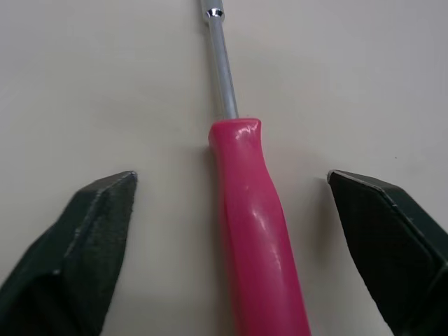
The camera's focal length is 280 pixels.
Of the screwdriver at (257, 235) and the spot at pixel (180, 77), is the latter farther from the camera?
Yes.

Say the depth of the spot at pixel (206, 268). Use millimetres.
91 millimetres.

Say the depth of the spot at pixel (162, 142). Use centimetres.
10.6 centimetres.

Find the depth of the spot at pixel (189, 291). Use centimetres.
8.8 centimetres.

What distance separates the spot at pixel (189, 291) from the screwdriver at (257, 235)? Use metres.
0.030 metres.

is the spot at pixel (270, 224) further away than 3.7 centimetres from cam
Yes.

